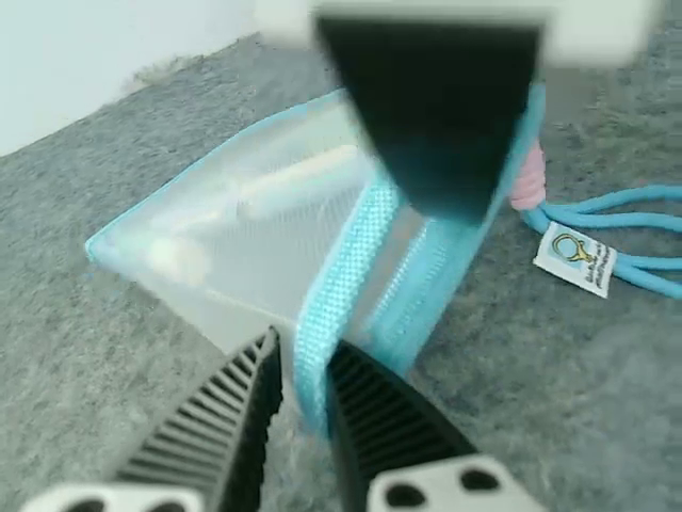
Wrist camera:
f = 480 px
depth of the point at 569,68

9.5 inches

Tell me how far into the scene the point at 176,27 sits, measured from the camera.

14.8 inches

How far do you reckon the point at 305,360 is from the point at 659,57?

9.3 inches

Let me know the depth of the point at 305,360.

4.2 inches

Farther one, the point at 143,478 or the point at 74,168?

The point at 74,168

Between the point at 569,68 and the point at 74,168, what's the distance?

12.0 inches

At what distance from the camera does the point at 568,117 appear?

8.9 inches

